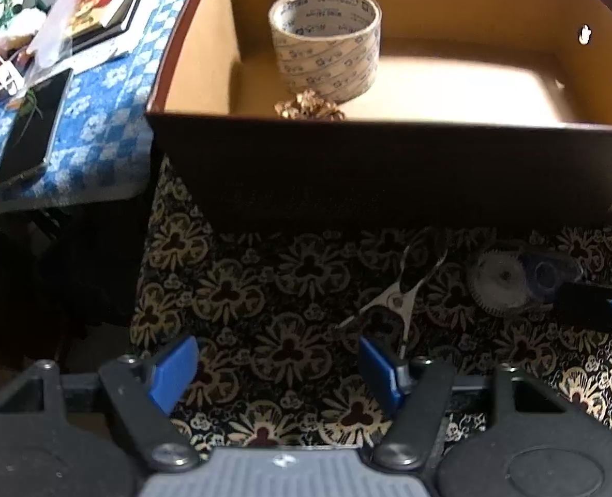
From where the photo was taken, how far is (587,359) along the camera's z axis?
17.8cm

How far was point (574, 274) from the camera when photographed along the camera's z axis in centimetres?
19.1

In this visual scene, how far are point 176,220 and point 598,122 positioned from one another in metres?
0.34

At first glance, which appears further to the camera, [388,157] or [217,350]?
[217,350]

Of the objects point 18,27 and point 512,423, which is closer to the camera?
point 512,423

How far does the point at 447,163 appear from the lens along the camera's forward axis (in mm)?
146

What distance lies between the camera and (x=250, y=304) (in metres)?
0.21

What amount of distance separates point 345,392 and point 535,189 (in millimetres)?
140

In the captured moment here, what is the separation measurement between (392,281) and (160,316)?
135 mm

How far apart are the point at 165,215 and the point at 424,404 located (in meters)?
0.21

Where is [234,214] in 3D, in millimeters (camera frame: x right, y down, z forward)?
(-39, -18, 205)

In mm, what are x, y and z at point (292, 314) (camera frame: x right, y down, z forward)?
(-7, 36, 206)

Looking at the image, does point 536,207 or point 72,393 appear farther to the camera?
point 536,207

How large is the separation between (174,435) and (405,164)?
0.415ft

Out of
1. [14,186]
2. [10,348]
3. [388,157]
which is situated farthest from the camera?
[10,348]

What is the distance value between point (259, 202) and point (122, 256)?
51.6 cm

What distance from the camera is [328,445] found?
0.576ft

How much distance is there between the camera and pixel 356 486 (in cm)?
5.3

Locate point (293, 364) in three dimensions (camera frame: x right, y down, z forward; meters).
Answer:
(-0.006, 0.061, 0.194)

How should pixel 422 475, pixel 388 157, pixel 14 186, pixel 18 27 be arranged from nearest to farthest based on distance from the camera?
pixel 422 475 < pixel 388 157 < pixel 14 186 < pixel 18 27

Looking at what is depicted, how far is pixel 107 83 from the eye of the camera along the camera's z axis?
335 mm

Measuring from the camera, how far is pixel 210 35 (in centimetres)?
21.2

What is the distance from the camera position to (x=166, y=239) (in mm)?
234
